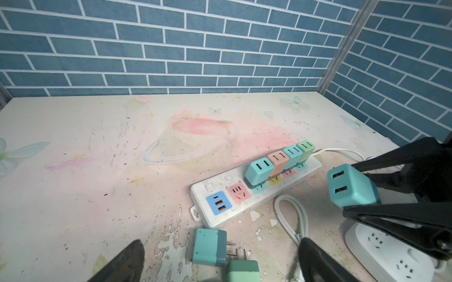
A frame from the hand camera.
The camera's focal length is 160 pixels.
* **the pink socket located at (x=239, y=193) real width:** 3.3 centimeters
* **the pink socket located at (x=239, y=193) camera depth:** 28.8 centimeters
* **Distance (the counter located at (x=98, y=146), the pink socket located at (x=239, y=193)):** 32.6 centimeters
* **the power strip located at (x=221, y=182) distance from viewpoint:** 29.9 centimeters
